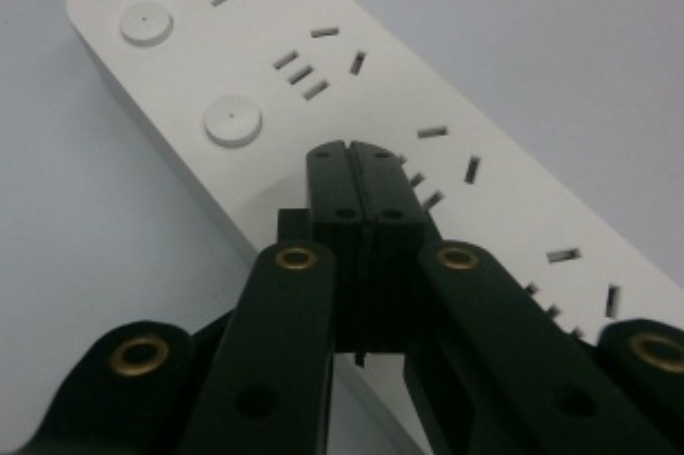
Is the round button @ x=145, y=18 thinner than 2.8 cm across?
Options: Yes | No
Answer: Yes
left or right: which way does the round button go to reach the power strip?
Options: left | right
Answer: right
